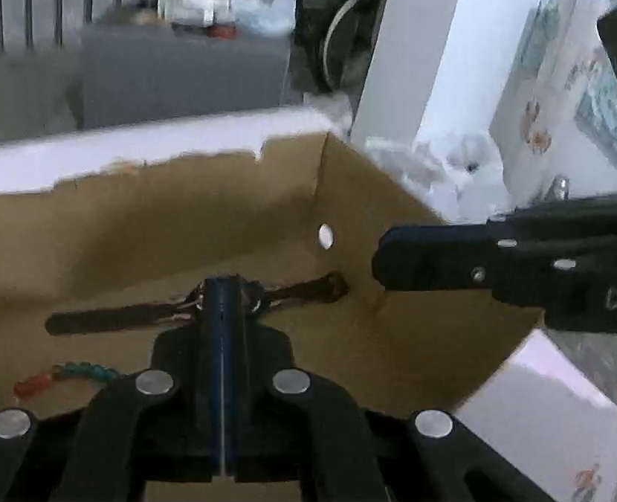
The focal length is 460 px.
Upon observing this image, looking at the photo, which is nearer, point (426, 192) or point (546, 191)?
point (426, 192)

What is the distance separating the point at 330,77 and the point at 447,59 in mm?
590

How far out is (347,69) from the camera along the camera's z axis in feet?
5.76

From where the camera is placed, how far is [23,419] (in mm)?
63

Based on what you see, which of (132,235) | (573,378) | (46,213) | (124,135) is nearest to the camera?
(46,213)

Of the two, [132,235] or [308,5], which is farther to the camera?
[308,5]

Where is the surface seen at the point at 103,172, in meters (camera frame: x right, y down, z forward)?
(-0.121, -0.045, 0.248)

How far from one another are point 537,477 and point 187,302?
0.30 meters

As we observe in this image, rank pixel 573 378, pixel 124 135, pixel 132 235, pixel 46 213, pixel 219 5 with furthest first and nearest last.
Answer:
pixel 219 5, pixel 124 135, pixel 573 378, pixel 132 235, pixel 46 213

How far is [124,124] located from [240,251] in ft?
3.16

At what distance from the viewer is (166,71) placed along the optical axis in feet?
3.42

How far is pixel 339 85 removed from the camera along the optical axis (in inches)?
69.01

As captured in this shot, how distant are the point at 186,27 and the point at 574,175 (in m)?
1.42

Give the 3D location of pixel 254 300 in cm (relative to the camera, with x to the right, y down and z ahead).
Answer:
(-3.9, 3.6, 33.2)

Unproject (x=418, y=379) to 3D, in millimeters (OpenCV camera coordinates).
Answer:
(85, 97, 329)

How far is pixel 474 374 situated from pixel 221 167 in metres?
0.22

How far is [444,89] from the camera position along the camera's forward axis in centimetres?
131.8

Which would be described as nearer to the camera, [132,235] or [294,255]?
[132,235]

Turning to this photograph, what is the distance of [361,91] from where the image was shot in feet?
5.47

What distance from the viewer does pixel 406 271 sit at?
0.502ft

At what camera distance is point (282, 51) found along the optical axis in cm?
105.8

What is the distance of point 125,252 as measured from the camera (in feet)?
0.98

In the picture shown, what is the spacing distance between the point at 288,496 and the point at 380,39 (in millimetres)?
1430
